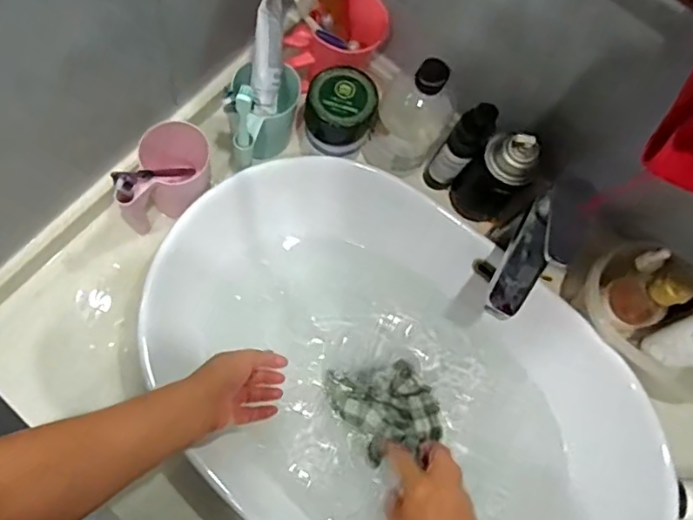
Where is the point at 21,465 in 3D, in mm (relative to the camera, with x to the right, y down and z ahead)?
(-211, 134, 324)

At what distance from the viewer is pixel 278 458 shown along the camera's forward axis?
1.990 feet

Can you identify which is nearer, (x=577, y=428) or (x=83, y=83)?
(x=83, y=83)

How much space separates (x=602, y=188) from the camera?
2.223 feet

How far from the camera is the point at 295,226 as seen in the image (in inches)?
26.32

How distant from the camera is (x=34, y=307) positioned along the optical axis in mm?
587

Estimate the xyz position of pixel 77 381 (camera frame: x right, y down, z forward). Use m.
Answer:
(-0.302, 0.138, 0.577)

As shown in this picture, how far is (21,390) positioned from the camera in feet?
1.828

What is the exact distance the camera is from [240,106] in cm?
51.6

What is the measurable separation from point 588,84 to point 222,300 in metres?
0.438

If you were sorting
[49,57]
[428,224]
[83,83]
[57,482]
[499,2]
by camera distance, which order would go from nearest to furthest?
[57,482] → [49,57] → [83,83] → [499,2] → [428,224]

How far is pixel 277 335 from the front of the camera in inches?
26.08

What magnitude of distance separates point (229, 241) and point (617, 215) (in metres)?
0.432

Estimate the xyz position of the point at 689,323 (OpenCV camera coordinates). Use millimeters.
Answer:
(329, 65, 613)

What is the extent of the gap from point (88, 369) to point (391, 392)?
13.58 inches

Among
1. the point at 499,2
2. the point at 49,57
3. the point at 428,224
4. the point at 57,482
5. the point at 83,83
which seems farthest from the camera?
the point at 428,224

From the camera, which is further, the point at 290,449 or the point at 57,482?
the point at 290,449

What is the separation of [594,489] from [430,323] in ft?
0.783

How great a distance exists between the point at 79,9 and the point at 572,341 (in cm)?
60.0

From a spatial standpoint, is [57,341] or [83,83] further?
[57,341]

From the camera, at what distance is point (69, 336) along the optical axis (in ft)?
1.928

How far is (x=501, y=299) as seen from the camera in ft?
1.842

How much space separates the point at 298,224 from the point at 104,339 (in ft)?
0.868
